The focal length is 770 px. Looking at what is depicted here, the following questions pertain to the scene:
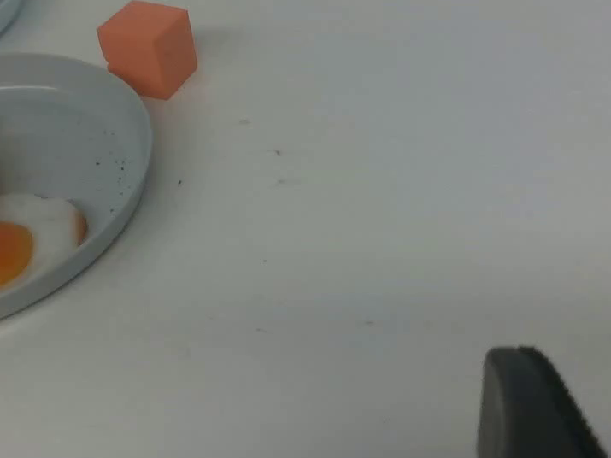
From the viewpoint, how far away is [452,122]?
1.271 feet

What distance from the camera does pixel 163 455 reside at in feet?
0.867

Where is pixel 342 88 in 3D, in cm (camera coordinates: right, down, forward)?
(2.0, -7.6, 41.6)

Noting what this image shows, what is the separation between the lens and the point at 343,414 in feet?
0.890

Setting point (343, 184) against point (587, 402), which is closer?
point (587, 402)

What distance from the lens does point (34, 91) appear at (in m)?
0.421

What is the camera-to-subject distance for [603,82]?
403mm

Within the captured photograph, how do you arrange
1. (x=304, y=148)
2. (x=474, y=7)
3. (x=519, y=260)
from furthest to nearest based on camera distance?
(x=474, y=7) > (x=304, y=148) > (x=519, y=260)

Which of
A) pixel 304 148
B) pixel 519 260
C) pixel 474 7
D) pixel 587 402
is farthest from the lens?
pixel 474 7

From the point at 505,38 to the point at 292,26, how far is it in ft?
0.408

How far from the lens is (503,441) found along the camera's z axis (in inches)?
3.55

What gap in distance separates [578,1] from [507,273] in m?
0.229

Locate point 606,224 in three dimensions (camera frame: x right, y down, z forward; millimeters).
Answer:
(126, -2, 329)

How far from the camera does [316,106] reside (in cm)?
40.5

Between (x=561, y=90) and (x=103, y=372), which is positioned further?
(x=561, y=90)

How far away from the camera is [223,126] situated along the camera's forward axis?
39.8 centimetres

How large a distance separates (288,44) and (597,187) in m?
0.196

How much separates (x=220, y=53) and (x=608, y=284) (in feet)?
0.833

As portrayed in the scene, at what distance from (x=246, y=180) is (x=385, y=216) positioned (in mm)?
70

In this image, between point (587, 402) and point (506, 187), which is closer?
point (587, 402)

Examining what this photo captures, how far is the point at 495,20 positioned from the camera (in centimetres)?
45.5

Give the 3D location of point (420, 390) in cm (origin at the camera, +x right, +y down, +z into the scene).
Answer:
(4.1, 5.7, 27.7)

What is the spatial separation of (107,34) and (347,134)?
137 millimetres
